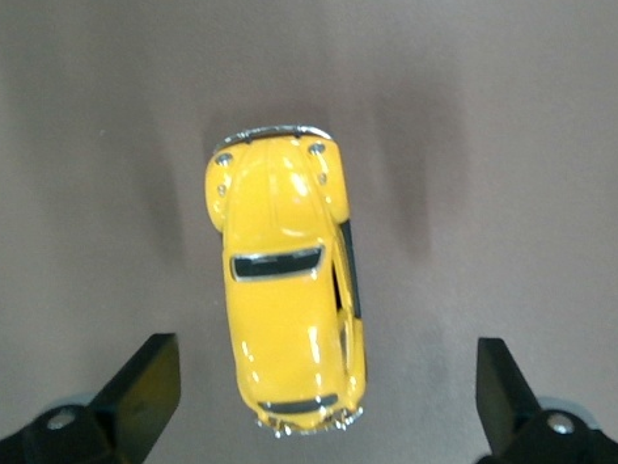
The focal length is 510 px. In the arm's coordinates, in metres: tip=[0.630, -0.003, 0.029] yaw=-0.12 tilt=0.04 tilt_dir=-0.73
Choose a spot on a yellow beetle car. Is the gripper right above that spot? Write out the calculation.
Yellow beetle car: at (288, 286)
Spot straight below the gripper: (332, 347)
Offset right in the image: about -0.013 m
Offset up in the image: about 0.024 m
Image right, in the arm's axes = (cos(yaw), sin(yaw)) = (cos(-0.12), sin(-0.12)) = (0.993, -0.120)
Image up, in the arm's axes = (-sin(yaw), cos(yaw)) = (0.120, 0.993)
Move = offset right * image right + offset up * image up = -0.013 * (0.993, -0.120) + 0.024 * (0.120, 0.993) = (-0.010, 0.025) m
New position = tip + move = (0.630, -0.003) + (-0.010, 0.025) = (0.620, 0.022) m
Length of the move = sqrt((-0.010)^2 + 0.025^2) = 0.027 m
Lined up (within 0.02 m)? 0.027 >= 0.02, so no
